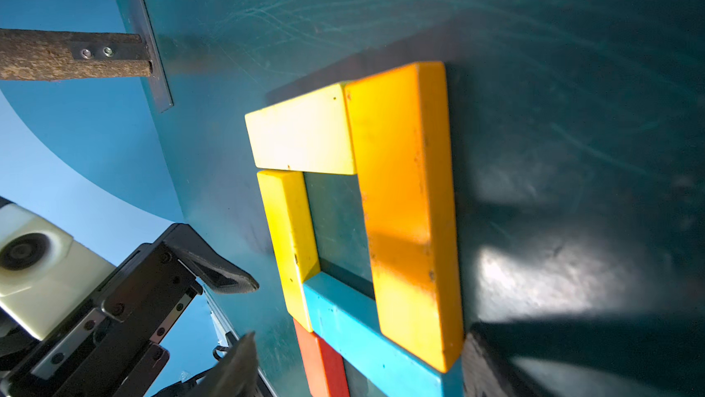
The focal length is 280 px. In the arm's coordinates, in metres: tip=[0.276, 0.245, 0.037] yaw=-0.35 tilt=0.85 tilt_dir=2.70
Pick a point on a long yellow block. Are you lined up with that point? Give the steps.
Long yellow block: pixel (283, 190)
Going straight down, the gripper lands at: (385, 334)
Gap right in the image ≈ -0.072 m
Gap up in the image ≈ 0.033 m
Image right, in the arm's axes = (cos(yaw), sin(yaw)) = (cos(-0.35), sin(-0.35)) = (0.939, -0.343)
Image up, in the arm's axes = (-sin(yaw), cos(yaw)) = (0.343, 0.939)
Move = gap right * image right + gap up * image up = -0.072 * (0.939, -0.343) + 0.033 * (0.343, 0.939) = (-0.056, 0.056) m
Goal = tip + move = (0.276, 0.245) + (-0.056, 0.056) = (0.220, 0.301) m
Length of the move = sqrt((-0.056)^2 + 0.056^2) = 0.079 m
Lined up (within 0.02 m)? 0.079 >= 0.02, so no
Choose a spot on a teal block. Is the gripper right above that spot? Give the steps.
Teal block: pixel (426, 392)
Going straight down, the gripper lands at: (385, 334)
Gap right in the image ≈ 0.019 m
Gap up in the image ≈ -0.009 m
Image right, in the arm's axes = (cos(yaw), sin(yaw)) = (cos(-0.35), sin(-0.35)) = (0.939, -0.343)
Image up, in the arm's axes = (-sin(yaw), cos(yaw)) = (0.343, 0.939)
Move = gap right * image right + gap up * image up = 0.019 * (0.939, -0.343) + (-0.009) * (0.343, 0.939) = (0.015, -0.015) m
Goal = tip + move = (0.276, 0.245) + (0.015, -0.015) = (0.291, 0.230) m
Length of the move = sqrt(0.015^2 + (-0.015)^2) = 0.021 m
Lined up (within 0.02 m)? 0.021 >= 0.02, so no
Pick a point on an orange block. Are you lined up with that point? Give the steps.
Orange block: pixel (324, 368)
Going straight down, the gripper lands at: (385, 334)
Gap right in the image ≈ -0.049 m
Gap up in the image ≈ -0.067 m
Image right, in the arm's axes = (cos(yaw), sin(yaw)) = (cos(-0.35), sin(-0.35)) = (0.939, -0.343)
Image up, in the arm's axes = (-sin(yaw), cos(yaw)) = (0.343, 0.939)
Move = gap right * image right + gap up * image up = -0.049 * (0.939, -0.343) + (-0.067) * (0.343, 0.939) = (-0.069, -0.046) m
Goal = tip + move = (0.276, 0.245) + (-0.069, -0.046) = (0.207, 0.199) m
Length of the move = sqrt((-0.069)^2 + (-0.046)^2) = 0.083 m
Lined up (within 0.02 m)? 0.083 >= 0.02, so no
